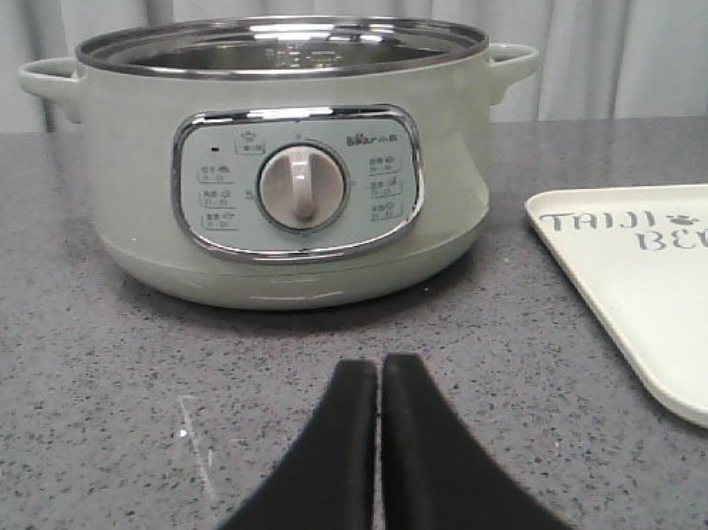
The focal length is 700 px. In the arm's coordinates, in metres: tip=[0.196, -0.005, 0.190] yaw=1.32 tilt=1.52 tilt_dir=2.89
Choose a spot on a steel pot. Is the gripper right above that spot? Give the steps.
Steel pot: pixel (286, 164)
Spot straight below the gripper: below the picture
Offset right in the picture ~ -0.037 m
Offset up in the picture ~ 0.205 m
Picture right, in the arm's axes = (cos(yaw), sin(yaw)) = (cos(1.32), sin(1.32)) = (0.248, 0.969)
Picture up, in the arm's axes = (-sin(yaw), cos(yaw)) = (-0.969, 0.248)
Move = offset right * picture right + offset up * picture up = -0.037 * (0.248, 0.969) + 0.205 * (-0.969, 0.248) = (-0.208, 0.015) m
Target = tip + move = (0.196, -0.005) + (-0.208, 0.015) = (-0.012, 0.010) m
Length of the move = sqrt((-0.208)**2 + 0.015**2) = 0.209 m
Lined up (within 0.02 m)? 0.209 >= 0.02, so no
